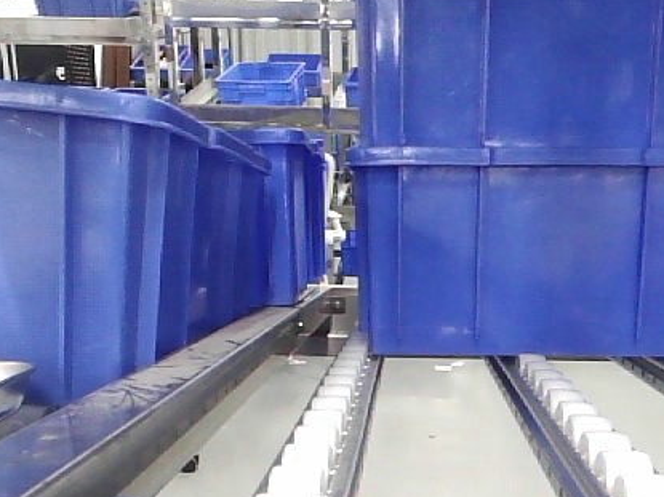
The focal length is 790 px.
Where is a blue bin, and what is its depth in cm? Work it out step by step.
Location: (28, 269)
Endpoints: (24, 359), (52, 86)
Apparent span = √((52 - 24)² + (359 - 86)²) = 274 px
Physical span ≈ 14.2 cm
Depth = focal length × physical span / apparent span = 790 × 14.2 / 274 = 40.9 cm
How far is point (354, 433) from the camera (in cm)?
45.4
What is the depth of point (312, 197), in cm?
110.2
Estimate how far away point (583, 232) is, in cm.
64.9
